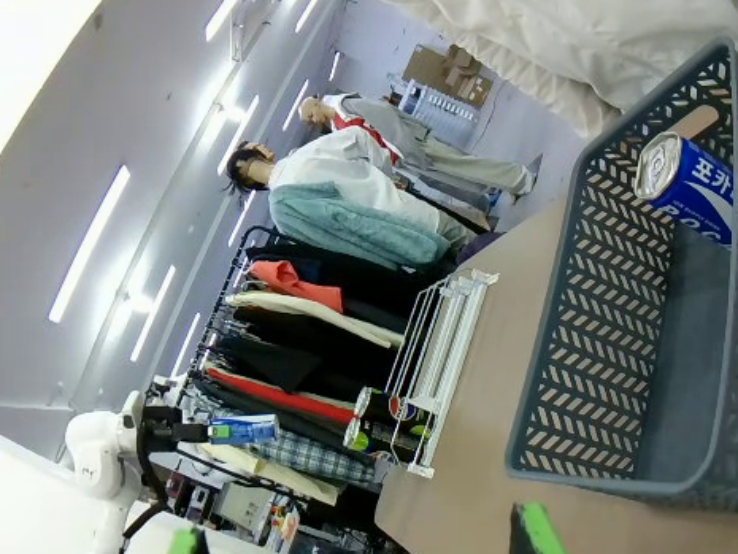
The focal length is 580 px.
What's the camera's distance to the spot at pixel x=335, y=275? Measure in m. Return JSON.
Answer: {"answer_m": 2.055}
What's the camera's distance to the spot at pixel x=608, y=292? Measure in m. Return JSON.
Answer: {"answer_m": 0.507}
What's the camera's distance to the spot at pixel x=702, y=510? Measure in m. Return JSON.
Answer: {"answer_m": 0.415}
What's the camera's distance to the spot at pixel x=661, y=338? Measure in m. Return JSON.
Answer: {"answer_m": 0.520}
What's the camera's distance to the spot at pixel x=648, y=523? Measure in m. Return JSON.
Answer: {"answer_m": 0.495}
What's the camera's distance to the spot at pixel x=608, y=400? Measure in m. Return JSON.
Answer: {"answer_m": 0.483}
